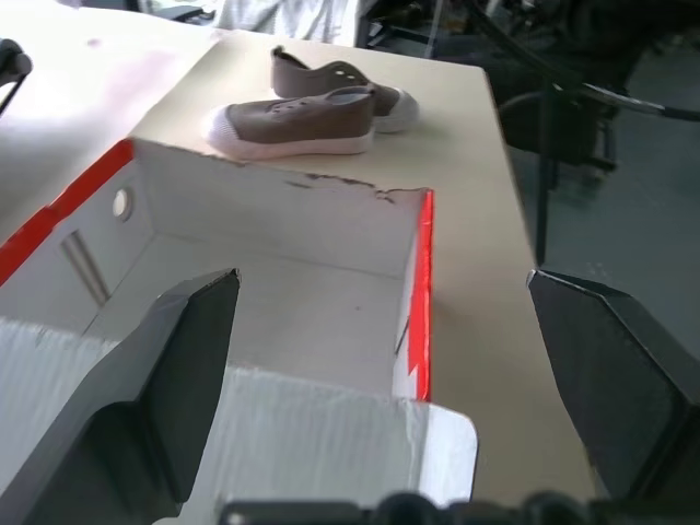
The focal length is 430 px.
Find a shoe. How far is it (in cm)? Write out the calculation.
Position in the image: (331, 123)
Edges: (203, 129), (370, 119)
Size in pixels = sqrt((370 - 203)^2 + (129 - 119)^2) = 167 px
True size: about 15.8 cm
Depth = focal length * true size / size in pixels = 430 * 15.8 / 167 = 40.7 cm
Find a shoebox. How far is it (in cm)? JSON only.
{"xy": [324, 415], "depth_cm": 17.0}
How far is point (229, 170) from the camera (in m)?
0.267
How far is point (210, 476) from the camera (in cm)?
16.5
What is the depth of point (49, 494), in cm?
5.0
